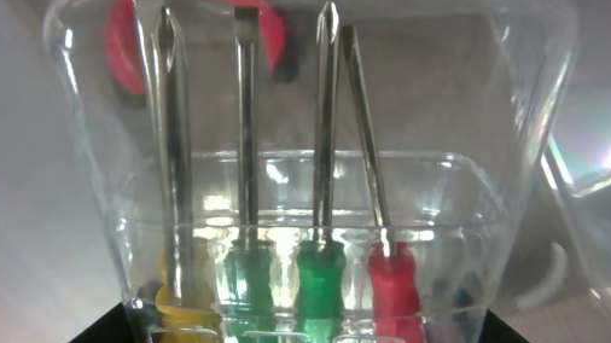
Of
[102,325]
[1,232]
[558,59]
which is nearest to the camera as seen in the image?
[102,325]

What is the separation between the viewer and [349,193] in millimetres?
179

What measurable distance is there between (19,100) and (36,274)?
0.112m

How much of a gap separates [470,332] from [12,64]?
0.686 feet

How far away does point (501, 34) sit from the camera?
0.470 ft

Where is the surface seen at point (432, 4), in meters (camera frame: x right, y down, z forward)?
(0.046, -0.061, 0.141)

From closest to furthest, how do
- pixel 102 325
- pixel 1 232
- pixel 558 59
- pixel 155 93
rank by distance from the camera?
pixel 102 325, pixel 558 59, pixel 155 93, pixel 1 232

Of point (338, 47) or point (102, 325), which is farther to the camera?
point (338, 47)

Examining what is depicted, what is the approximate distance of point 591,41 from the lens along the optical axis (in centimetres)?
14.1

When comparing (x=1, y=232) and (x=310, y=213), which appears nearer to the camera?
(x=310, y=213)

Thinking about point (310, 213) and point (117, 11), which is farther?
point (310, 213)

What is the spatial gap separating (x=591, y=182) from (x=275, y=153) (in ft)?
0.433

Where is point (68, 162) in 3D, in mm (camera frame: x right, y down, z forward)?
(-120, -5, 194)

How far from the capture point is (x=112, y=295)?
0.762 feet

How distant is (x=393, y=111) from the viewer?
0.527 feet

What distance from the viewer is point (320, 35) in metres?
0.149

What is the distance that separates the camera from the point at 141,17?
154mm

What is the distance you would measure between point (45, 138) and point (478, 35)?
20.1cm

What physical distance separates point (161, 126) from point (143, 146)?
0.016m

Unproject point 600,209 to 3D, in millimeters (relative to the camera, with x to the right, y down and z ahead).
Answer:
(125, 16, 169)

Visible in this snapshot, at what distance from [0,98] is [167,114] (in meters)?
0.087

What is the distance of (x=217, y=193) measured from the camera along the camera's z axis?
0.186 meters

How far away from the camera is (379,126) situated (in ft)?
0.539
